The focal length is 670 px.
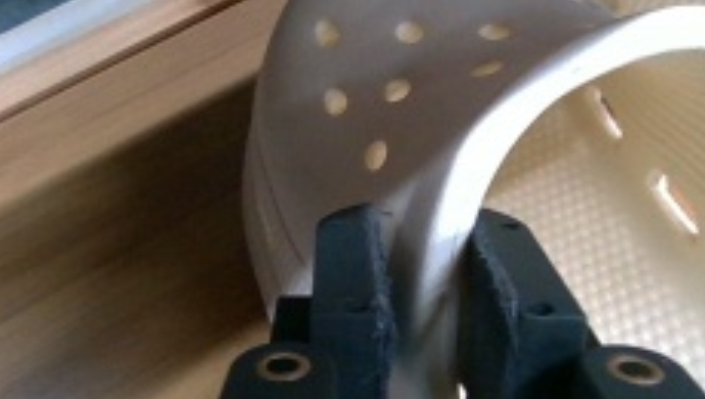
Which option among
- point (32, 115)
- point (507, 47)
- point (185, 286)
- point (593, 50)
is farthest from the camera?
point (32, 115)

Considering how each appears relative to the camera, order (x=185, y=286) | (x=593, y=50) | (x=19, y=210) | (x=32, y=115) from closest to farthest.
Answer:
(x=593, y=50), (x=185, y=286), (x=19, y=210), (x=32, y=115)

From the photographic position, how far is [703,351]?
149 mm

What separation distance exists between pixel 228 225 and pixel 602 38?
0.14 m

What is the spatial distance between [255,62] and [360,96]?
120mm

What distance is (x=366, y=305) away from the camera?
75mm

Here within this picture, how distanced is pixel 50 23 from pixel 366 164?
0.733 ft

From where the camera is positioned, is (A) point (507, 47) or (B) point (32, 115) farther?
(B) point (32, 115)

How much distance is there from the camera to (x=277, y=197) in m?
0.14

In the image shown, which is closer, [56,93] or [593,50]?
[593,50]

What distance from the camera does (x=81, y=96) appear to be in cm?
25.2

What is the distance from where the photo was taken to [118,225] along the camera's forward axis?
216 mm

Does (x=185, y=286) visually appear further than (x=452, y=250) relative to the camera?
Yes

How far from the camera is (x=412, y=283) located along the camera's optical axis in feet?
0.29

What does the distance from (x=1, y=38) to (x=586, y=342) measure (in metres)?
0.29

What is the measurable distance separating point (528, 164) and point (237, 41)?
0.431 feet

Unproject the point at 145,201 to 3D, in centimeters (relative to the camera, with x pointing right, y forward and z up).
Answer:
(-6.8, 22.1, -0.1)

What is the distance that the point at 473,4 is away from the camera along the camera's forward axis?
0.15 meters

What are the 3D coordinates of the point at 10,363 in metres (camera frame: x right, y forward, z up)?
(-0.100, 0.194, -0.048)

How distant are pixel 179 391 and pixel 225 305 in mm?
27

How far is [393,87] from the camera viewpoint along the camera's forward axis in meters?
0.14

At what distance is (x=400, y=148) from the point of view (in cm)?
11.4

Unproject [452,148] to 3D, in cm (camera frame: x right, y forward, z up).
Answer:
(1.4, 9.3, 0.7)
